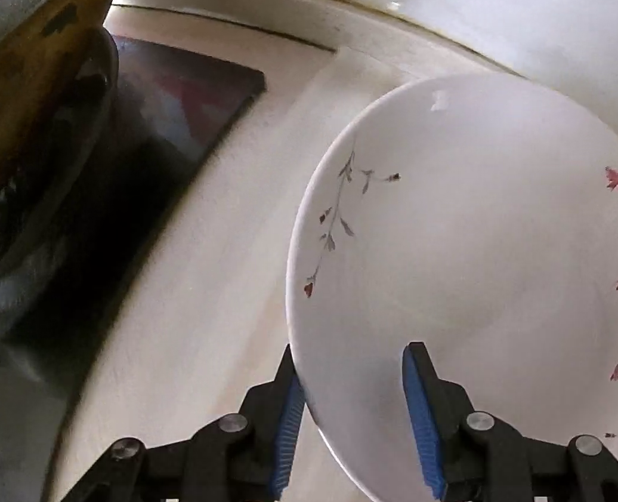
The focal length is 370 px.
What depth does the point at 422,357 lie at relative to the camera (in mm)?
107

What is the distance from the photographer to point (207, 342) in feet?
0.574

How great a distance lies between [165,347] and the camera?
0.563ft

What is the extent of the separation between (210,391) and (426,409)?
0.117 m

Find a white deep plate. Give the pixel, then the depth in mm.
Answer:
(470, 269), 154 mm

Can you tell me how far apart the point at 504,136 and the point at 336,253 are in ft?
0.331

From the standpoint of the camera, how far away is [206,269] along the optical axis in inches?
7.39

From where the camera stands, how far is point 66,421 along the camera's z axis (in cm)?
14.8

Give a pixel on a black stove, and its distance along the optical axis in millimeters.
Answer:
[172, 120], 215 millimeters

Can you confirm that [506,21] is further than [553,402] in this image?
Yes

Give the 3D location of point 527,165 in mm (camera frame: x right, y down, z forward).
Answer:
(106, -43, 154)

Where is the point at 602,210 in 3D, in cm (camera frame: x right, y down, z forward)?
(15.3, -2.2, 14.7)

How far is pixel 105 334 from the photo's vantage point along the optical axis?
6.64 inches

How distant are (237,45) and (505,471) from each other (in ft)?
0.970

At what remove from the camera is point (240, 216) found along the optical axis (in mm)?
199

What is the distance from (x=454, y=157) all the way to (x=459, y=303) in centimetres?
6.6

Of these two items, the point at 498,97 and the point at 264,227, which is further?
the point at 264,227

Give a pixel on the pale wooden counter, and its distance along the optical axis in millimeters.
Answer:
[207, 329], 177 millimeters

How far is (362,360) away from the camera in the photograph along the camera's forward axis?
0.130m
